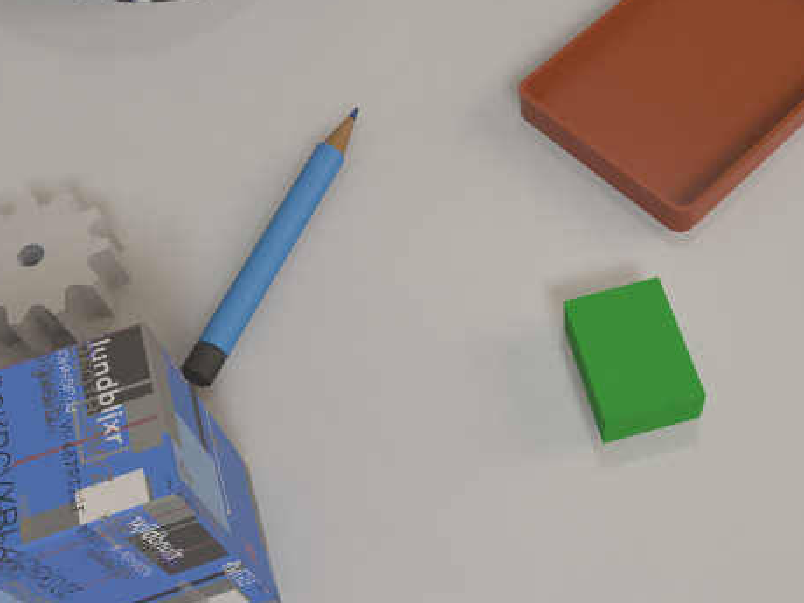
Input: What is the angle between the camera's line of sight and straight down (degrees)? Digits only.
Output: 30
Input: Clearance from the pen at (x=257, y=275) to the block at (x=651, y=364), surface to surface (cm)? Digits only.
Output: 8
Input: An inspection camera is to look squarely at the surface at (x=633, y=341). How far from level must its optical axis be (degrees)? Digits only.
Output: 90
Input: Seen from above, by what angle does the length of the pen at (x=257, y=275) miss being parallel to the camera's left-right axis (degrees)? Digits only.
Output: 65
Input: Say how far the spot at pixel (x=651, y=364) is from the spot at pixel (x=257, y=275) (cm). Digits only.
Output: 11
